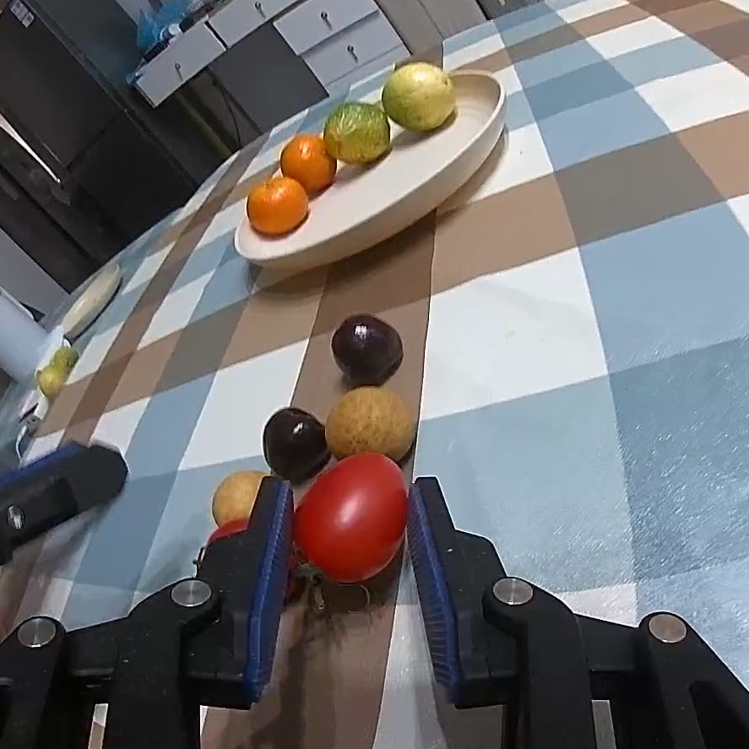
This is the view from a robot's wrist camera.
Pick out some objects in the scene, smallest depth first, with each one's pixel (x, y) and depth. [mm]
- dark purple grape: [295, 445]; 178 mm
- dark purple grape: [367, 350]; 191 mm
- green citrus fruit: [420, 96]; 300 mm
- white oval plate: [364, 207]; 307 mm
- green citrus fruit: [355, 132]; 317 mm
- white oval plate: [99, 290]; 992 mm
- white drawer cabinet: [344, 55]; 1594 mm
- white drawer cabinet: [194, 50]; 1606 mm

